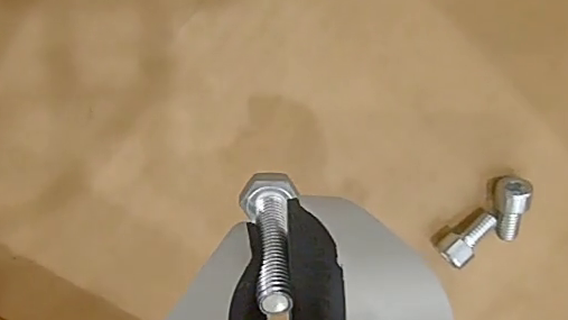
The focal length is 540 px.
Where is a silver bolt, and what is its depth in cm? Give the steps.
Position in the image: (510, 192)
Edges: (513, 176), (513, 239)
Apparent size = 239 − 176 = 63 px
Real size ≈ 2.2 cm
Distance = focal length × real size ÷ apparent size = 540 × 2.2 ÷ 63 = 18.9 cm
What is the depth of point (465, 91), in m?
0.170
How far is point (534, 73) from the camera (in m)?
0.170
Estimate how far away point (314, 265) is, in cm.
11.8
